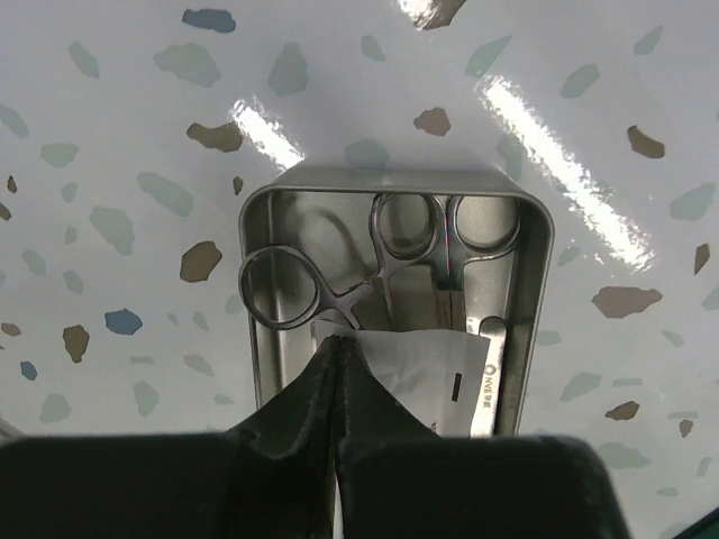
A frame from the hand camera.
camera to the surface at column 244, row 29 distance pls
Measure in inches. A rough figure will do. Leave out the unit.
5
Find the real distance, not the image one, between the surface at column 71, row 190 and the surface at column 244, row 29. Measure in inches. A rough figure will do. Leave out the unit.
3
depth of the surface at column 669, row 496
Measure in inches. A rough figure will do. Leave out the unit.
7
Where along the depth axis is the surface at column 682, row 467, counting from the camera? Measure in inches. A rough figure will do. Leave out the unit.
7
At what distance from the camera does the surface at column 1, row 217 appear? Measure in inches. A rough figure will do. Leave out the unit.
6
